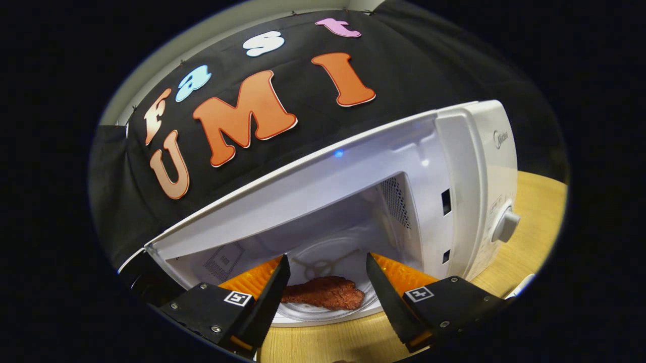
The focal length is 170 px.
The spot at pixel [389, 301] is at a depth of 2.8 inches.
The spot at pixel [213, 113] has a depth from the camera of 16.8 inches.
In this image, the depth of the spot at pixel [208, 253] is roughly 7.2 inches.
